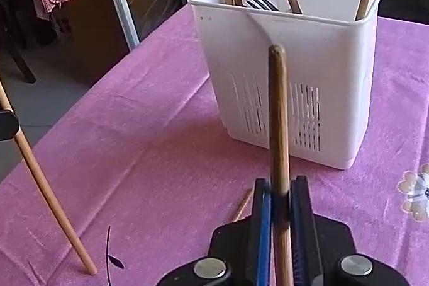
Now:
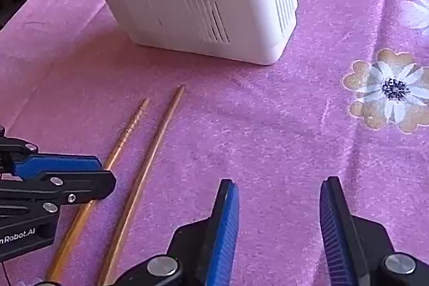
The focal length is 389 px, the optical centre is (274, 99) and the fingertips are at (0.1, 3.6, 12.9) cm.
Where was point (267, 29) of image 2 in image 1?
[352, 147]
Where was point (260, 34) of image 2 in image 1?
[346, 151]
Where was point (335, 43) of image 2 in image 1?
[391, 157]
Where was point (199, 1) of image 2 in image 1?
[305, 122]
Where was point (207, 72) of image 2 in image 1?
[297, 171]
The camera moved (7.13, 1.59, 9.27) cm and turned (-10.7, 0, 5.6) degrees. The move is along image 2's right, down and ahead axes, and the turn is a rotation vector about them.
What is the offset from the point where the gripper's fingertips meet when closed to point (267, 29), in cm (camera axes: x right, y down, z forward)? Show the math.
Same point in image 1: (352, 147)
Lens distortion: small
With the camera's turn undone = (352, 147) rotated by (10.7, 0, -5.6) degrees = (352, 66)
Parallax in x = 352 − 267 = 85 px
Pixels from centre = 352 − 274 = 78 px
Depth = (focal length × move right − pixels from centre × move ahead) ÷ parallax = (389 × 7.13 − 78 × 9.27) ÷ 85 = (2773.57 − 723.06) ÷ 85 = 2050.51 ÷ 85 = 24.1 cm
Right of the camera = (x − centre x) × depth ÷ focal length = (267 − 274) × 24.1 ÷ 389 = -0.4 cm
Down from the camera = (y − centre y) × depth ÷ focal length = (29 − 99) × 24.1 ÷ 389 = -4.3 cm
Offset = (right, down, depth) − fingertips = (-0.4, -4.3, 24.1) − (0.1, 3.6, 12.9) = (-0.5, -7.9, 11.2) cm
Would the fingertips close on that exact spot? no
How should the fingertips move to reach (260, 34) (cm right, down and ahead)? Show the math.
Same point in image 1: (346, 151)
Lens distortion: small
With the camera's turn undone = (346, 151) rotated by (10.7, 0, -5.6) degrees = (347, 71)
Parallax in x = 347 − 260 = 87 px
Pixels from centre = 347 − 274 = 73 px
Depth = (focal length × move right − pixels from centre × move ahead) ÷ parallax = (389 × 7.13 − 73 × 9.27) ÷ 87 = (2773.57 − 676.71) ÷ 87 = 2096.86 ÷ 87 = 24.1 cm
Right of the camera = (x − centre x) × depth ÷ focal length = (260 − 274) × 24.1 ÷ 389 = -0.9 cm
Down from the camera = (y − centre y) × depth ÷ focal length = (34 − 99) × 24.1 ÷ 389 = -4.0 cm
Offset = (right, down, depth) − fingertips = (-0.9, -4.0, 24.1) − (0.1, 3.6, 12.9) = (-1.0, -7.6, 11.2) cm
Would the fingertips close on that exact spot? no
